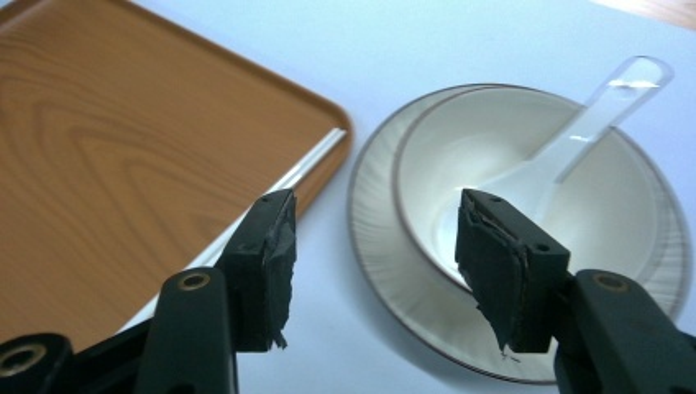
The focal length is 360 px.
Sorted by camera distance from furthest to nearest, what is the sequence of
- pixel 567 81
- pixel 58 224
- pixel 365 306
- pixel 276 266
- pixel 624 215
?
pixel 567 81 > pixel 58 224 > pixel 365 306 > pixel 624 215 > pixel 276 266

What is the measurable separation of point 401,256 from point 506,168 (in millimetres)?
78

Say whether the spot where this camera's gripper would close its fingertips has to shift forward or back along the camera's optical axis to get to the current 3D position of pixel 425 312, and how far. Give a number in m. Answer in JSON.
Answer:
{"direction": "forward", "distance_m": 0.071}

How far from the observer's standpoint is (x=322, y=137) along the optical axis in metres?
0.263

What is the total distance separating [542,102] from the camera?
18.4 cm

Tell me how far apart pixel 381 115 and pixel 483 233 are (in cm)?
20.2

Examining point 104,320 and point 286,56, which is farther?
point 286,56

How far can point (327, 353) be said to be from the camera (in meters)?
0.202

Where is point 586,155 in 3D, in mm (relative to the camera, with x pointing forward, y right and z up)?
(177, 120, 21)

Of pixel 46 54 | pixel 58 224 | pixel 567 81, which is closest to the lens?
pixel 58 224

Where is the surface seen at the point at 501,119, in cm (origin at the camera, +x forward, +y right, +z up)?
(19.3, 8.4, 4.2)

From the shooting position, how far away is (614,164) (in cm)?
17.1

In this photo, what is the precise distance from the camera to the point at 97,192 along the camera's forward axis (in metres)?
0.252

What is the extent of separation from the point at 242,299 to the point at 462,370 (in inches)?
6.54

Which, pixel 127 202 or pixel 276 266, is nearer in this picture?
pixel 276 266

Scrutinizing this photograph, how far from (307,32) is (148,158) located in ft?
0.571

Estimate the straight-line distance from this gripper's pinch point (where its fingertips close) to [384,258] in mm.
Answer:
92

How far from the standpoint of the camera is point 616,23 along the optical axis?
1.001 ft

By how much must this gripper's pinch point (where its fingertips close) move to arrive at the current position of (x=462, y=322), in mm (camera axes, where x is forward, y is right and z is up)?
(70, 50, -58)

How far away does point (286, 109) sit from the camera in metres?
0.277

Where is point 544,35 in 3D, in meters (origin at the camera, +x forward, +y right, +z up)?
(0.304, 0.169, 0.138)

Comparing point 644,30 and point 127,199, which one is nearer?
point 127,199

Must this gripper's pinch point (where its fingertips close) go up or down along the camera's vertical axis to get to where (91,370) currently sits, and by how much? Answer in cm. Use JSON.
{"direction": "down", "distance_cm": 2.3}

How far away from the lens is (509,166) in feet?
0.658

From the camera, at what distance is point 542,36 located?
0.303 metres

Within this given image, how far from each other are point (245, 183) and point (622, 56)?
1.035 feet

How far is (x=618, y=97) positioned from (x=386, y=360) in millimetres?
177
